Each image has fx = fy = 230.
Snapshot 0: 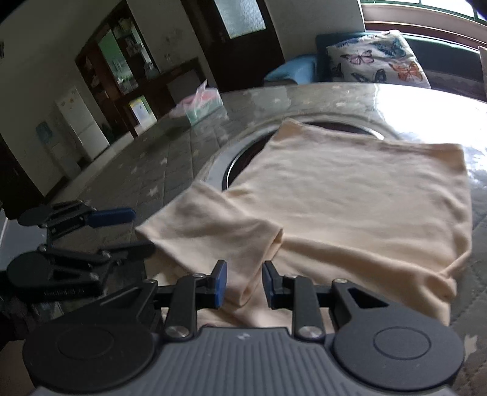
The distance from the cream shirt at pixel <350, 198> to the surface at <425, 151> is fourteen centimetres.
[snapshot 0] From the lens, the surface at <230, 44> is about one hundred ninety-three centimetres away.
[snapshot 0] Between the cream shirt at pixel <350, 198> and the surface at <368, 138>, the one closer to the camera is the cream shirt at pixel <350, 198>.
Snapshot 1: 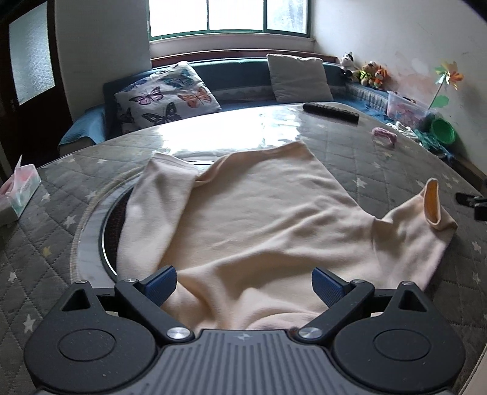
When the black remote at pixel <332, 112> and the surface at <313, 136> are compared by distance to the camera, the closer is the surface at <313, 136>.
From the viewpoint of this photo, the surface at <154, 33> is one hundred sixty-nine centimetres away.
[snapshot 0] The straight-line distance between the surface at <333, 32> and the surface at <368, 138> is one hundred seventy-four centimetres.
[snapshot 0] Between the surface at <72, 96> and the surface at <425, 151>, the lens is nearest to the surface at <425, 151>.
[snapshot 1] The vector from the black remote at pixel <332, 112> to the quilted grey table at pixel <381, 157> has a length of twenty-four centimetres.
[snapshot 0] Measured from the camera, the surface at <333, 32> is one hundred twenty-seven centimetres away.
